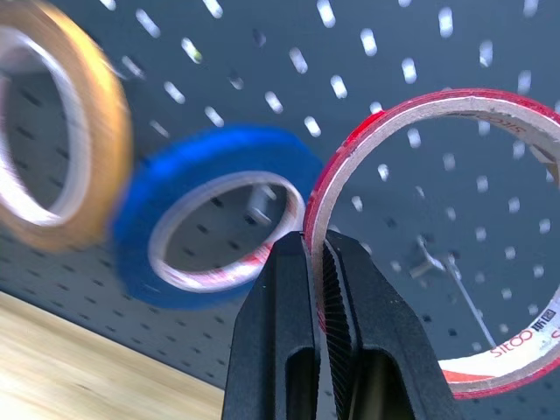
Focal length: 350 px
**Question:** From this vantage point, how far off is pixel (47, 46) (centimeters)?
**Answer:** 12.2 cm

**Question:** Distance of pixel (507, 207) relative to pixel (479, 272) (centimeters)?
**Answer:** 4.6 cm

**Question:** Next, the distance between pixel (536, 352) and pixel (266, 72). (Unit: centimeters)
**Answer:** 14.5 cm

**Question:** does pixel (507, 207) sit further than 40 cm away from the lens
**Answer:** Nope

**Question:** Pixel (442, 186) or pixel (536, 352): which one is farther away from the camera?
**Answer:** Pixel (442, 186)

**Question:** What's the z-distance of pixel (266, 72) from the camera (centimeters)?
**Answer:** 16.0 cm

